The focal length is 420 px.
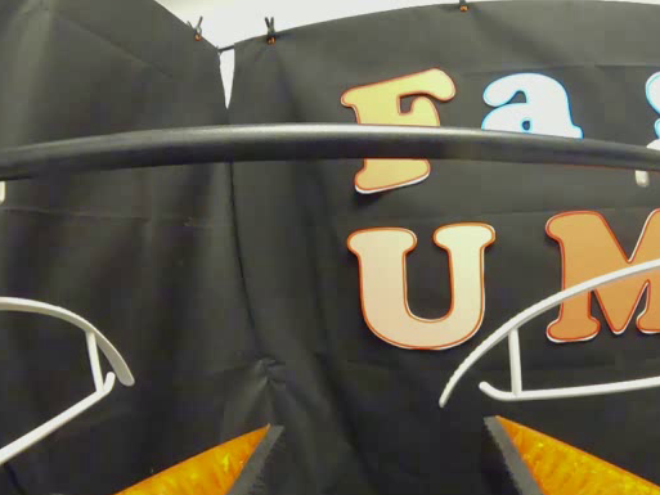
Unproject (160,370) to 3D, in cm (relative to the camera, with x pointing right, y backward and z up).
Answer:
(-35.8, -76.8, -28.8)

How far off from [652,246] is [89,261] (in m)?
1.152

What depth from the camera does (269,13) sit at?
1194 millimetres

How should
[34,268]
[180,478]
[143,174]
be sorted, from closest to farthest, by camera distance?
[180,478], [34,268], [143,174]

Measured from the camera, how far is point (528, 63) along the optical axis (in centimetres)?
84.9

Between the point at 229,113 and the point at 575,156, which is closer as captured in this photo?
the point at 575,156

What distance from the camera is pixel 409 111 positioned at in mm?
956

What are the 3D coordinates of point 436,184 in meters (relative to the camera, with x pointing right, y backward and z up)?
(0.242, -0.903, 0.164)

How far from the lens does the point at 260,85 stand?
1.128 m

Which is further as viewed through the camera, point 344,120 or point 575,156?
point 344,120

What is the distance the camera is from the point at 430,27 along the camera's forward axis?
95.4cm

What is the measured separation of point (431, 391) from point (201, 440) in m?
0.565

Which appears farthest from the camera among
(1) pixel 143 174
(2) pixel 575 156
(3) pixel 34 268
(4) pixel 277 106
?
(4) pixel 277 106

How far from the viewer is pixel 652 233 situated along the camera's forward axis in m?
0.705

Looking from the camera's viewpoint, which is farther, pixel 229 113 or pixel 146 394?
pixel 229 113

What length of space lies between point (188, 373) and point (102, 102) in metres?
0.686

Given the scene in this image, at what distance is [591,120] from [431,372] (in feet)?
2.600

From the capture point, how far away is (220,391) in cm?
93.2

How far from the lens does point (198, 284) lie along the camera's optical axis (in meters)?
0.948

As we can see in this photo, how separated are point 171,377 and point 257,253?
437mm

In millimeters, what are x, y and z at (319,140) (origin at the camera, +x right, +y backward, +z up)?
(-5, -176, 53)

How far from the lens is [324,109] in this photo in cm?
103.3

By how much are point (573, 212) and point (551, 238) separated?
0.083 metres
